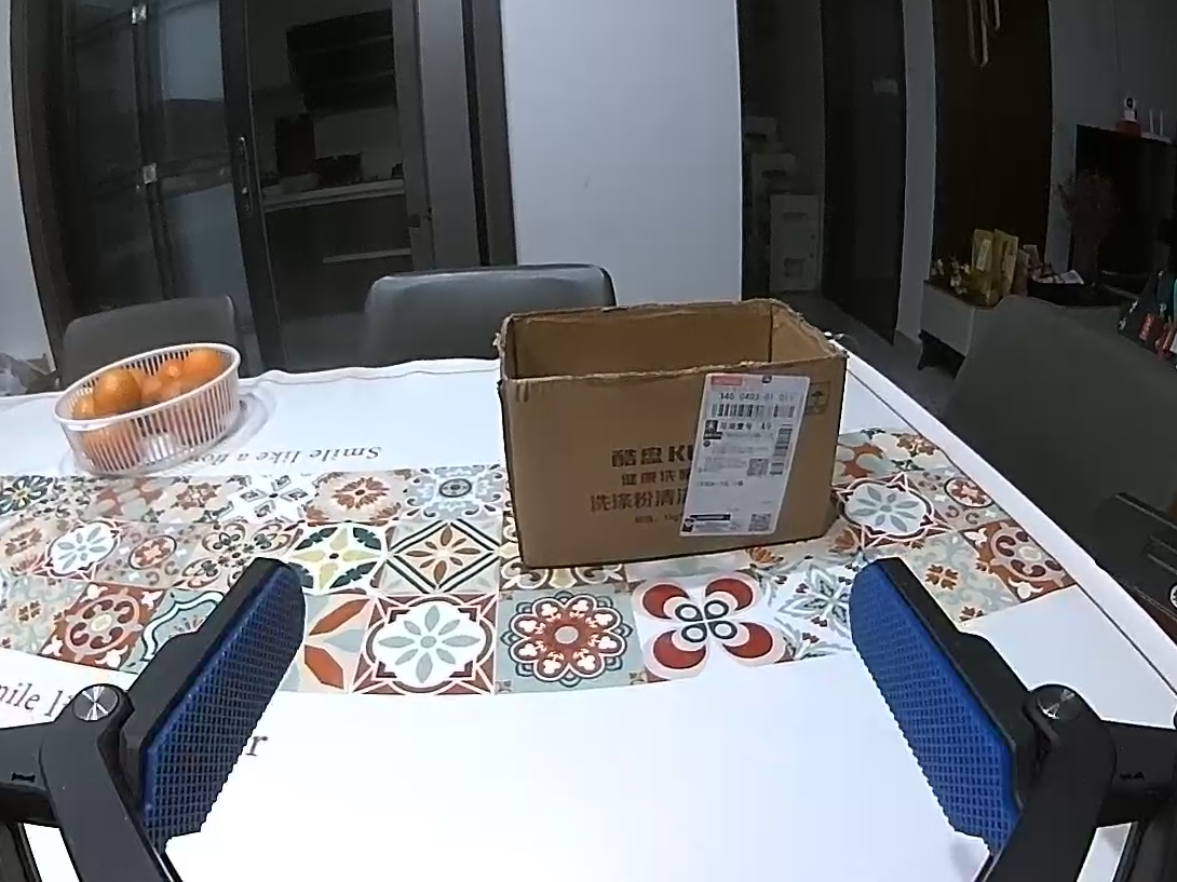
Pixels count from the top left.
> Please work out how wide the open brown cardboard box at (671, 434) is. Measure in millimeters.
233 millimeters
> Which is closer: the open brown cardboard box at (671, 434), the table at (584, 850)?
the table
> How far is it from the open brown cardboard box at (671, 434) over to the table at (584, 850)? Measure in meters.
0.263 meters
